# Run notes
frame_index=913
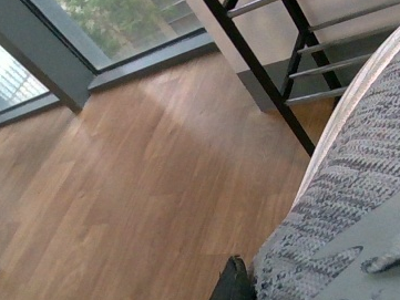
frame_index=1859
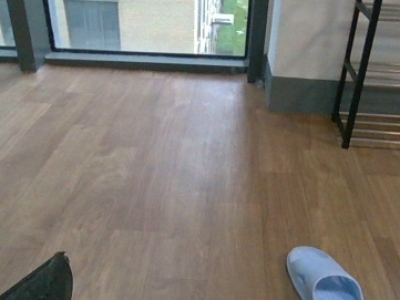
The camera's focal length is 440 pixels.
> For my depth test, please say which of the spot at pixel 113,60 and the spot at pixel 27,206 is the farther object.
I think the spot at pixel 113,60.
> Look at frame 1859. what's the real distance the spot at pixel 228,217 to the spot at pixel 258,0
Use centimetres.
Close to 88.6 cm.
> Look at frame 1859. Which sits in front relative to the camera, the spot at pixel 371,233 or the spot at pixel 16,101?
The spot at pixel 371,233 sits closer.
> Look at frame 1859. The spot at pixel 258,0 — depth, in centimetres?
That's 151.7 cm.
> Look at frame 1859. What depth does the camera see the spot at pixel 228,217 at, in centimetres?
Estimated at 92.4 cm.
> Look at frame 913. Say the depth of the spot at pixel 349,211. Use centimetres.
The spot at pixel 349,211 sits about 8.9 cm away.
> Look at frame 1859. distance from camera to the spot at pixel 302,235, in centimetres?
It's 87.1 cm away.
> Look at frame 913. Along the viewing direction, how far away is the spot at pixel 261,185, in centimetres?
It's roughly 99.7 cm from the lens.
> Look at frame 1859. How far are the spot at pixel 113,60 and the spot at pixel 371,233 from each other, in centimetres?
Approximately 128.6 cm.
